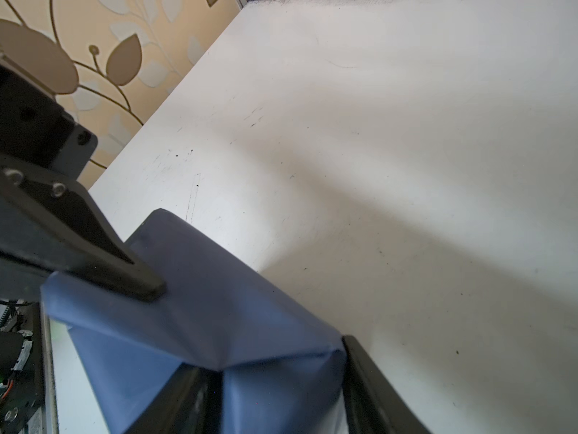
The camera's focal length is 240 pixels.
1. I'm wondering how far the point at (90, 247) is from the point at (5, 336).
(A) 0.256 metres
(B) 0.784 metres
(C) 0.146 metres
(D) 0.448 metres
D
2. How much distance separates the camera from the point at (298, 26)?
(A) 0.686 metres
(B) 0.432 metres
B
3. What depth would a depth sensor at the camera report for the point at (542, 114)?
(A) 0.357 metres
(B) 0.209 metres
B
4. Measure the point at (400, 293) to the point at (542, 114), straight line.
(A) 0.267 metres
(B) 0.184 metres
B
